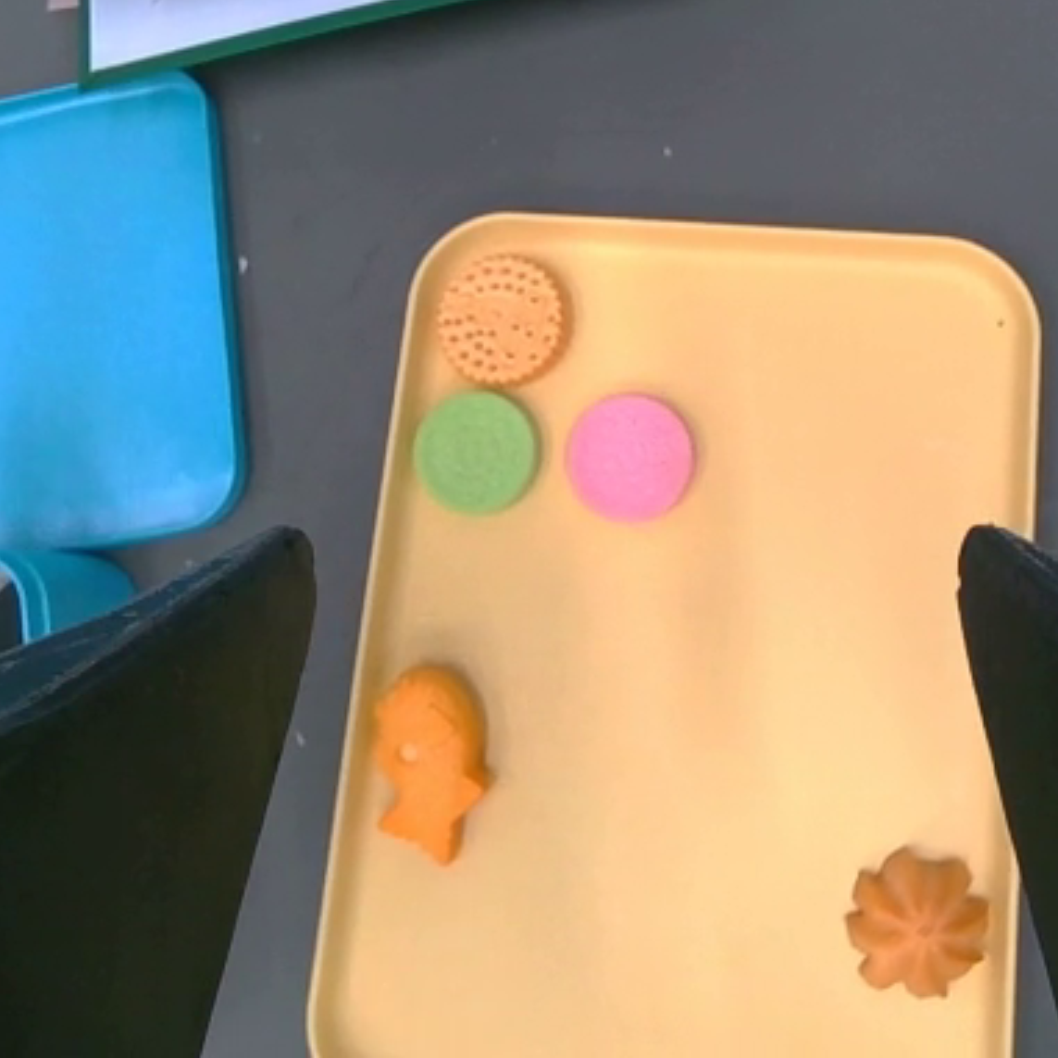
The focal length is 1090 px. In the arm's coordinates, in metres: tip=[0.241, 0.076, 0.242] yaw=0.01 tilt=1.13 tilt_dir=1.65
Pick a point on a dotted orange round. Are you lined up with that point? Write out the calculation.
Dotted orange round: pixel (504, 309)
Going straight down, the gripper lands at: (729, 630)
Offset right in the image ~ -0.079 m
Offset up in the image ~ 0.112 m
Image right, in the arm's axes = (cos(yaw), sin(yaw)) = (cos(0.01), sin(0.01)) = (1.000, 0.010)
Image up, in the arm's axes = (-sin(yaw), cos(yaw)) = (-0.010, 1.000)
Move = offset right * image right + offset up * image up = -0.079 * (1.000, 0.010) + 0.112 * (-0.010, 1.000) = (-0.080, 0.111) m
Target = tip + move = (0.241, 0.076) + (-0.080, 0.111) = (0.161, 0.187) m
Length of the move = sqrt((-0.080)**2 + 0.111**2) = 0.137 m
Lined up (within 0.02 m)? 0.137 >= 0.02, so no
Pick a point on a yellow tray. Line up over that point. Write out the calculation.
Yellow tray: pixel (726, 684)
Going straight down, the gripper lands at: (729, 630)
Offset right in the image ~ -0.001 m
Offset up in the image ~ -0.018 m
Image right, in the arm's axes = (cos(yaw), sin(yaw)) = (cos(0.01), sin(0.01)) = (1.000, 0.010)
Image up, in the arm's axes = (-sin(yaw), cos(yaw)) = (-0.010, 1.000)
Move = offset right * image right + offset up * image up = -0.001 * (1.000, 0.010) + (-0.018) * (-0.010, 1.000) = (-0.001, -0.018) m
Target = tip + move = (0.241, 0.076) + (-0.001, -0.018) = (0.240, 0.058) m
Length of the move = sqrt((-0.001)**2 + (-0.018)**2) = 0.018 m
Lined up before moving (within 0.02 m)? 0.018 < 0.02, so yes
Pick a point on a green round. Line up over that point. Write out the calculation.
Green round: pixel (479, 437)
Going straight down, the gripper lands at: (729, 630)
Offset right in the image ~ -0.087 m
Offset up in the image ~ 0.066 m
Image right, in the arm's axes = (cos(yaw), sin(yaw)) = (cos(0.01), sin(0.01)) = (1.000, 0.010)
Image up, in the arm's axes = (-sin(yaw), cos(yaw)) = (-0.010, 1.000)
Move = offset right * image right + offset up * image up = -0.087 * (1.000, 0.010) + 0.066 * (-0.010, 1.000) = (-0.088, 0.065) m
Target = tip + move = (0.241, 0.076) + (-0.088, 0.065) = (0.153, 0.141) m
Length of the move = sqrt((-0.088)**2 + 0.065**2) = 0.109 m
Lined up before moving (within 0.02 m)? 0.109 >= 0.02, so no
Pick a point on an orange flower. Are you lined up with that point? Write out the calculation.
Orange flower: pixel (917, 928)
Going straight down, the gripper lands at: (729, 630)
Offset right in the image ~ 0.058 m
Offset up in the image ~ -0.092 m
Image right, in the arm's axes = (cos(yaw), sin(yaw)) = (cos(0.01), sin(0.01)) = (1.000, 0.010)
Image up, in the arm's axes = (-sin(yaw), cos(yaw)) = (-0.010, 1.000)
Move = offset right * image right + offset up * image up = 0.058 * (1.000, 0.010) + (-0.092) * (-0.010, 1.000) = (0.059, -0.091) m
Target = tip + move = (0.241, 0.076) + (0.059, -0.091) = (0.300, -0.015) m
Length of the move = sqrt(0.059**2 + (-0.091)**2) = 0.108 m
Lined up (within 0.02 m)? 0.108 >= 0.02, so no
